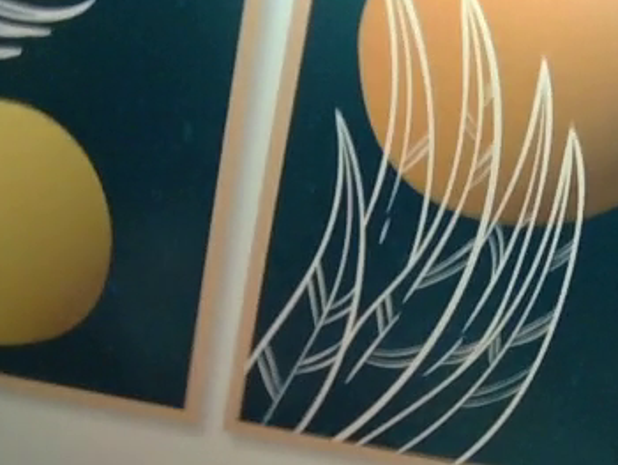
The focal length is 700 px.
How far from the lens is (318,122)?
0.48 meters

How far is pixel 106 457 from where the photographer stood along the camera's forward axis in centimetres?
55.0

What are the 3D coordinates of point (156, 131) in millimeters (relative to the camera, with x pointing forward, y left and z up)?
(489, 102, 67)

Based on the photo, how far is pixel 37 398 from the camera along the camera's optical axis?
0.54 metres

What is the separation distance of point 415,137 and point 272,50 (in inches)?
4.29

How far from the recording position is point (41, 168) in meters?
0.50

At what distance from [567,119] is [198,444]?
36.3cm

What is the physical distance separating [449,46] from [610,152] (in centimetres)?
13.1

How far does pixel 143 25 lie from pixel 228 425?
0.955 ft

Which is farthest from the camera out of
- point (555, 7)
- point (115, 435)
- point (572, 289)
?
point (115, 435)

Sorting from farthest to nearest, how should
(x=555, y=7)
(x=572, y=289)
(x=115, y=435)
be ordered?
(x=115, y=435) > (x=572, y=289) > (x=555, y=7)

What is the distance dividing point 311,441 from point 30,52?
33.7 centimetres

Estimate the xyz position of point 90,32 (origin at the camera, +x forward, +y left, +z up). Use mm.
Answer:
(478, 140, 128)

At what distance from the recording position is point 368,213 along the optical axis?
0.49 metres

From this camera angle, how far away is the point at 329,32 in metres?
0.46

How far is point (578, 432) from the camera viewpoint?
51.4 centimetres

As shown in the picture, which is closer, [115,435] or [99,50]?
[99,50]

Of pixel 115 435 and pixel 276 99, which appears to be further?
pixel 115 435

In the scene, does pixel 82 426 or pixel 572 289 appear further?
pixel 82 426

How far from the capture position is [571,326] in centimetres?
49.6

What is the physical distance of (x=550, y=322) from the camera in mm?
496

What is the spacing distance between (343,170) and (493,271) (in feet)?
0.42

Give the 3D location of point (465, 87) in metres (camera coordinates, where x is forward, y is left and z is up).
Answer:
(0.464, -0.104, 0.095)
